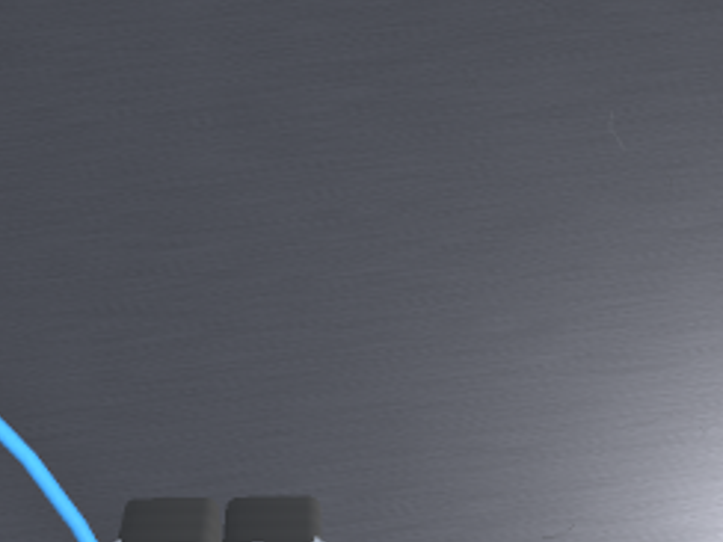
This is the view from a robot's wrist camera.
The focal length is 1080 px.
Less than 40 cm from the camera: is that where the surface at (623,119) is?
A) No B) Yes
B) Yes
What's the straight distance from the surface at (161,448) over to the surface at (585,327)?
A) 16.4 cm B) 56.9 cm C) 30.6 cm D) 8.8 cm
D) 8.8 cm
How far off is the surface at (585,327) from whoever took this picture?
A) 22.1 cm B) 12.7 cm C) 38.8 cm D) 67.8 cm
A) 22.1 cm
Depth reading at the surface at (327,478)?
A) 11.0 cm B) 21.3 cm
B) 21.3 cm
